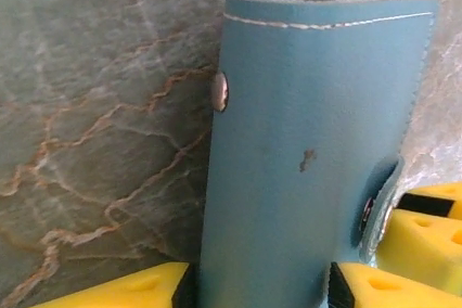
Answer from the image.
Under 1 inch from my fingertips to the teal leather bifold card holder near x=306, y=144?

no

